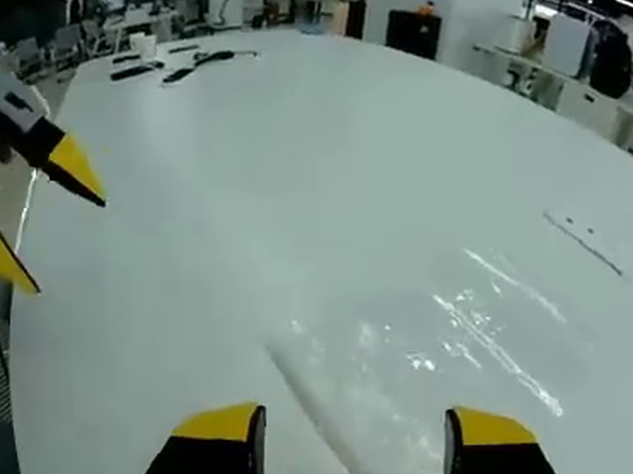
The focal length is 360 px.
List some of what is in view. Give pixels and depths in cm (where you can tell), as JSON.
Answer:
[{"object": "white worktop", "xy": [316, 191], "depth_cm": 40.6}, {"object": "clear zip bag", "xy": [444, 345]}]

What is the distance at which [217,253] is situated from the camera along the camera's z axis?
0.315 metres

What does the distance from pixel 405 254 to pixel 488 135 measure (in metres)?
0.430

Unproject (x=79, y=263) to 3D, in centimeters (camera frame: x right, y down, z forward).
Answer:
(-22.7, 2.4, 29.1)

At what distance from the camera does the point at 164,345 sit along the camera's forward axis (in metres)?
0.236

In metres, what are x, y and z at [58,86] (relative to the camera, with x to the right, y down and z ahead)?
(-3.641, -2.074, 3.775)

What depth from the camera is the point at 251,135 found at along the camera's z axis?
52.2cm

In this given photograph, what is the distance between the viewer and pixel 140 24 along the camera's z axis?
401.9 cm

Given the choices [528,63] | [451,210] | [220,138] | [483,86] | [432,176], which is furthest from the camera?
[528,63]

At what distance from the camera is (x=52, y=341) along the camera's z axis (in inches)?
8.72

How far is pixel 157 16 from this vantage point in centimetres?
406.2

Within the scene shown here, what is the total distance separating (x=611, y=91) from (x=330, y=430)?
2448mm

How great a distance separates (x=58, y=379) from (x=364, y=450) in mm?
217

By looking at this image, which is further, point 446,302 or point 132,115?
point 132,115

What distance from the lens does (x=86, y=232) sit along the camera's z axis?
326 mm

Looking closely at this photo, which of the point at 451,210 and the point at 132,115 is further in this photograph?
the point at 132,115

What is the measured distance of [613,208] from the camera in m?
0.442

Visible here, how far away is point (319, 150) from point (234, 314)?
297 millimetres
